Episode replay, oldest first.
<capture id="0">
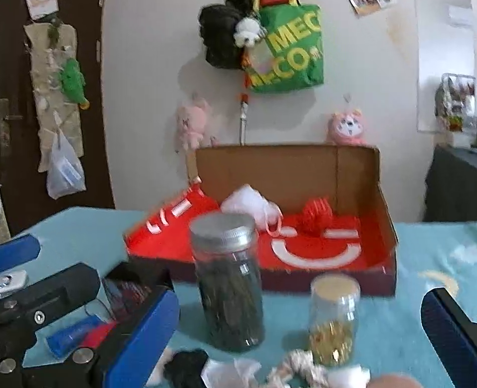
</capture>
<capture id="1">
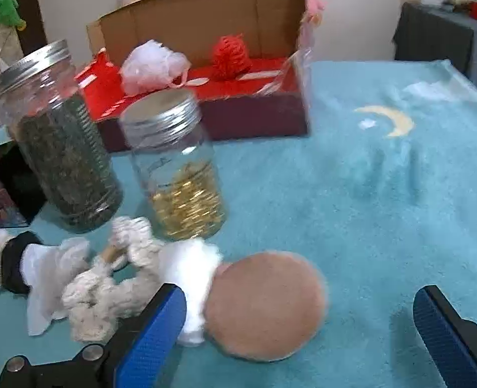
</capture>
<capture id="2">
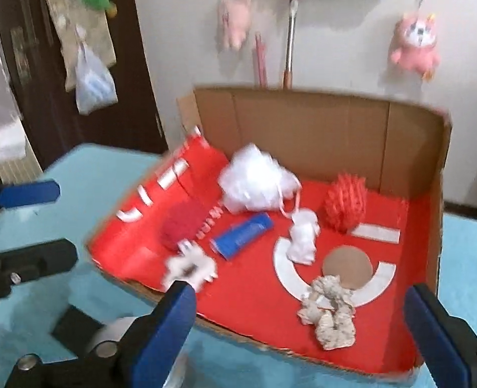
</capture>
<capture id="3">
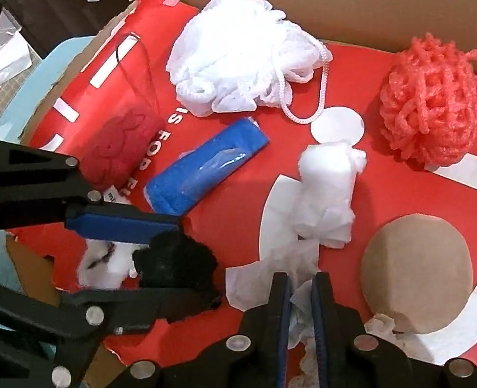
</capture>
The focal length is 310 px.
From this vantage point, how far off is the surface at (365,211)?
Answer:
14.5 cm.
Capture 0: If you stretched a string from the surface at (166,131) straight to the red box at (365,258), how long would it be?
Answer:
144.6 cm.
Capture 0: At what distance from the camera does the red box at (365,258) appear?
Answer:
40.7 cm.
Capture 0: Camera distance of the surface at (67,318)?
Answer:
32.8 cm.
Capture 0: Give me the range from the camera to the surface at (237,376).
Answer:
22.2 cm.
